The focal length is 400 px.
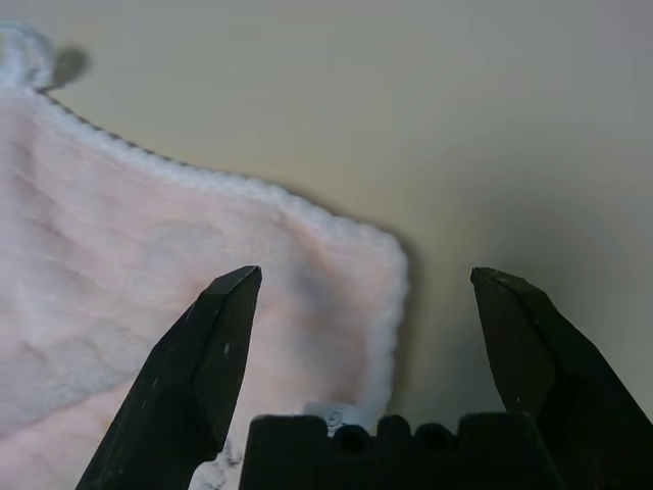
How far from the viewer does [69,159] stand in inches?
7.00

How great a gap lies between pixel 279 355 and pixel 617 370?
0.13 metres

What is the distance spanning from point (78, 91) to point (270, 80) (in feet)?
0.30

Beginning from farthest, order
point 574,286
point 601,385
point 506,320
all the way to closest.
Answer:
point 574,286 → point 506,320 → point 601,385

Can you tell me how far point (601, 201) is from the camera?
0.16 m

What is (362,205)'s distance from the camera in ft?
0.55

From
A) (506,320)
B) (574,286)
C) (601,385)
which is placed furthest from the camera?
(574,286)

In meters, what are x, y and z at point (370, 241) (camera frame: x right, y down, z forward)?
(0.018, -0.002, 0.152)

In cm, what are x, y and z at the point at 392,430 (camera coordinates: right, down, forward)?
(1.1, 3.0, 6.5)

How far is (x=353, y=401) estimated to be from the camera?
15.1 centimetres

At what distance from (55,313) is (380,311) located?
13.5 centimetres

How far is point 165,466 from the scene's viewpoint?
0.238 feet

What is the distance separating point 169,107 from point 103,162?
3.8 centimetres

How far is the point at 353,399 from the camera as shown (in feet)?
0.50

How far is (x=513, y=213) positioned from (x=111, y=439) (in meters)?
0.15

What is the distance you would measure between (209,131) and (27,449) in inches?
5.92

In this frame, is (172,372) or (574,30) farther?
(574,30)

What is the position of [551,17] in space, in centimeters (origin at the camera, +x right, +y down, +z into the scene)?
(10.0, -10.0, 17.4)

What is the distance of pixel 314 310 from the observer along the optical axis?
157 mm

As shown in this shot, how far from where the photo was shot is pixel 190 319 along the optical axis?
0.09m

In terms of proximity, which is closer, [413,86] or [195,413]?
[195,413]

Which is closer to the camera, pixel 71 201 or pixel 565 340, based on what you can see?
pixel 565 340

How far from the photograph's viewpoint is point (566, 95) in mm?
168
